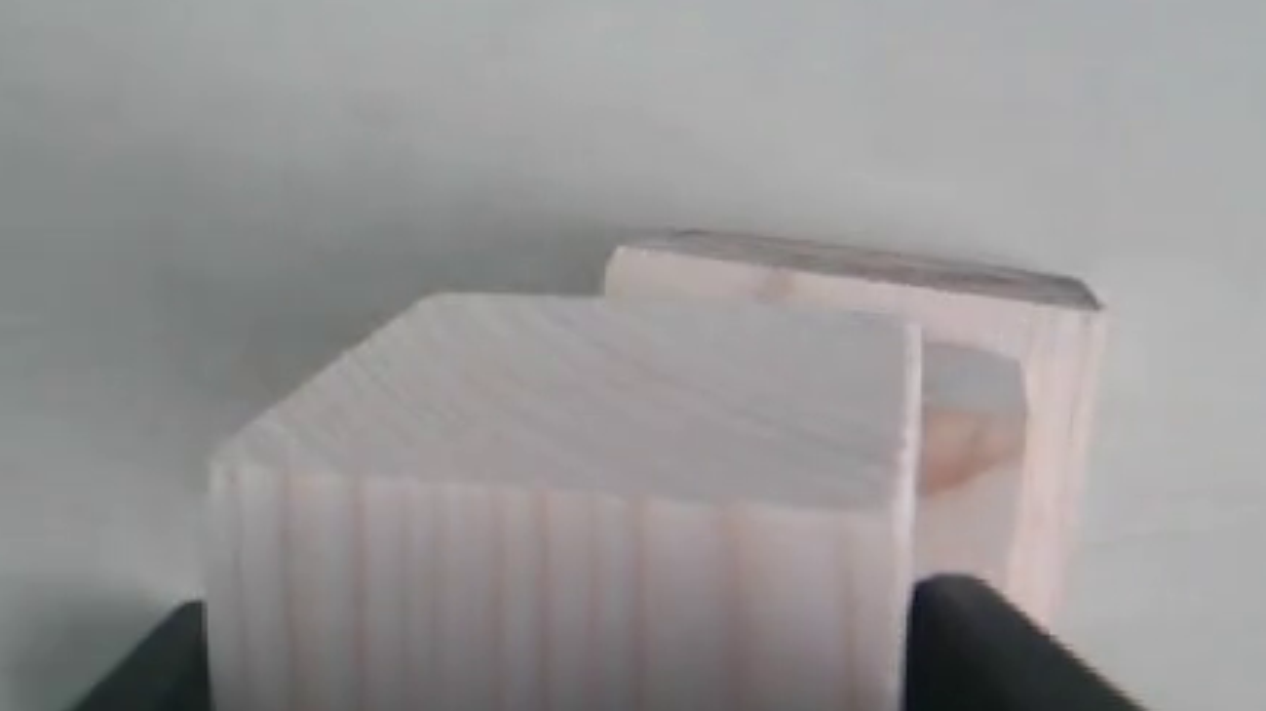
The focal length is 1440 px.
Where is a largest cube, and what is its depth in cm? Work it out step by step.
Position in the image: (562, 586)
Endpoints: (214, 675), (899, 675)
Span in pixels = 899 - 214 = 685 px
Actual span: about 4.7 cm
Distance = focal length * actual span / span in pixels = 1440 * 4.7 / 685 = 9.9 cm
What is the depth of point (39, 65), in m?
0.367
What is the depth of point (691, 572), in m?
0.095
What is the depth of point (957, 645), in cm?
10.3
